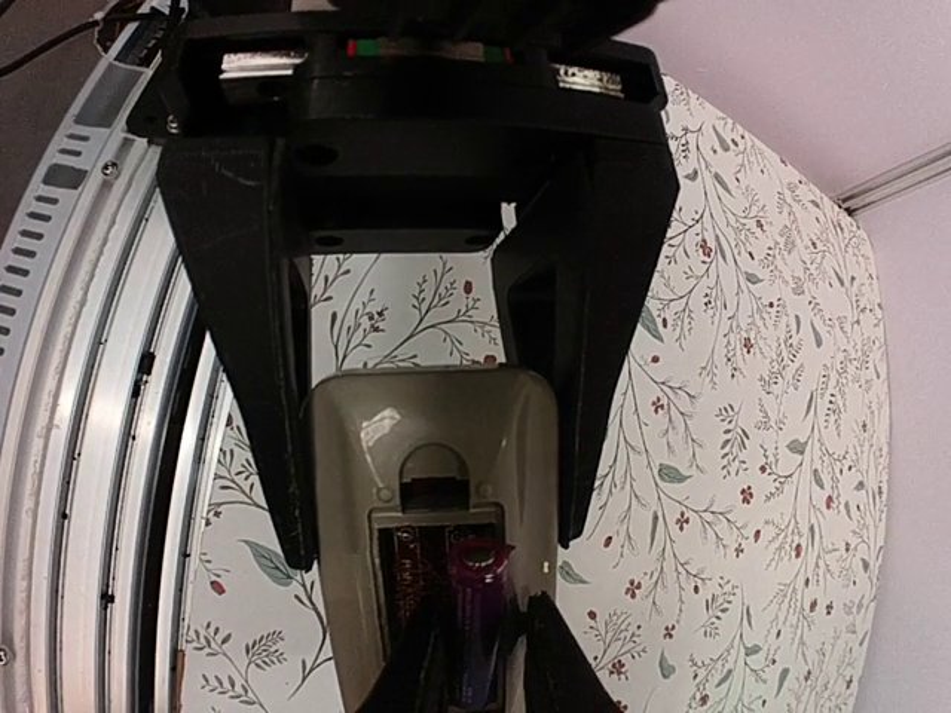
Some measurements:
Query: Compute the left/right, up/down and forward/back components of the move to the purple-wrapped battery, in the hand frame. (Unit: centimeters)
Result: 0 to the left, 2 up, 1 back
